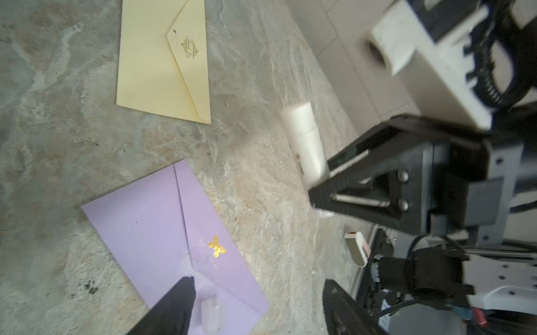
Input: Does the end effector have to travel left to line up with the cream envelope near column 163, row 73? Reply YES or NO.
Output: YES
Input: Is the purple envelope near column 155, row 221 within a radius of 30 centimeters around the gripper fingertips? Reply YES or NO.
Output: YES
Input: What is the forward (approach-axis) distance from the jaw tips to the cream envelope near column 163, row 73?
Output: about 0.224 meters
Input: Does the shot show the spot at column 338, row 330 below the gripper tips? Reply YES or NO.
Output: YES
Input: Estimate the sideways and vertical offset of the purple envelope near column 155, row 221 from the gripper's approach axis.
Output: left by 0.114 meters, then down by 0.047 meters
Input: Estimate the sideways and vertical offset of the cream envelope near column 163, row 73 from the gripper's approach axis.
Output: left by 0.125 meters, then up by 0.092 meters
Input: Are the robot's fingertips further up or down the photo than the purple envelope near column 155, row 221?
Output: down
